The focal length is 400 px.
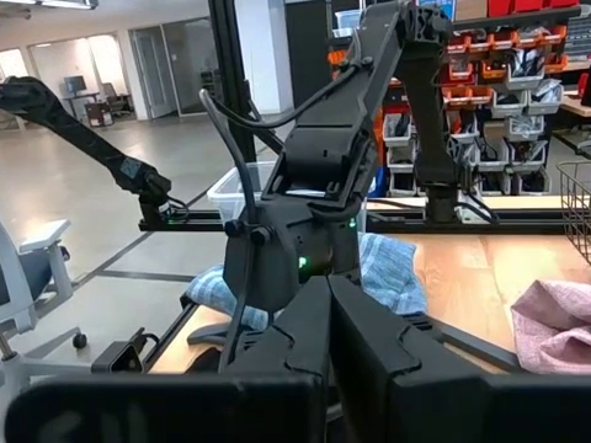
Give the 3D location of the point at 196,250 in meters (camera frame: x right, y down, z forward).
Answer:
(-0.676, 0.197, 2.692)

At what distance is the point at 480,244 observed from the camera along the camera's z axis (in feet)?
2.262

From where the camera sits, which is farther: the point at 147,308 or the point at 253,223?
the point at 147,308

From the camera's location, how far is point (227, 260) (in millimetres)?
305

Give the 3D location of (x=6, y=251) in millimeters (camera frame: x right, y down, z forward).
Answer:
(-912, 95, 1220)

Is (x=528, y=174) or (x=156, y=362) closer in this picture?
(x=156, y=362)

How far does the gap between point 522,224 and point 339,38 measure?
86.95 inches

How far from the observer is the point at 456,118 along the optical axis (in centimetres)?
225.6

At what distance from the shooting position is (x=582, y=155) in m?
3.534

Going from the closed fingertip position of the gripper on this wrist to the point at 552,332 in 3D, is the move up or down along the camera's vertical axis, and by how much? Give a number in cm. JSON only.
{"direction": "down", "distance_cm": 9.7}

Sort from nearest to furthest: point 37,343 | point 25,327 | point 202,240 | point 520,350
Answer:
1. point 520,350
2. point 25,327
3. point 37,343
4. point 202,240

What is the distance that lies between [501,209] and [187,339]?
613 mm

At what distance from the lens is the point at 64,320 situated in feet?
6.729

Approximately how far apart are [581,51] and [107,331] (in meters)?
4.428

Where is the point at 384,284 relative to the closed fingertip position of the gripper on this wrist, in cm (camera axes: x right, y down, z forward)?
(10.3, 6.0, 38.8)

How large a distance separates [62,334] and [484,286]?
2.040 meters

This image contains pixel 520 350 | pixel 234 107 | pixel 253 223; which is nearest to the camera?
pixel 253 223

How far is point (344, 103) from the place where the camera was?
1.196 ft

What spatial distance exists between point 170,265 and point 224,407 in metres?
2.638

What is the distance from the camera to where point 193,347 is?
0.534m

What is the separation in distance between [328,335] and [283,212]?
221 millimetres

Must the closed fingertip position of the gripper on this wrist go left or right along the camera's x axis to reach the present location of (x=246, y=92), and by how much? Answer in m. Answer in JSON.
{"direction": "left", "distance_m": 0.097}

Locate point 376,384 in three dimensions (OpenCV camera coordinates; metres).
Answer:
(0.013, 0.026, 0.062)

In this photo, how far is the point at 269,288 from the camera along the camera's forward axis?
28.5 centimetres

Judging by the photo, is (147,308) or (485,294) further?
(147,308)

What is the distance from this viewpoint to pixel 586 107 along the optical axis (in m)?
1.960

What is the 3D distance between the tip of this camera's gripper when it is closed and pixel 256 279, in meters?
0.186
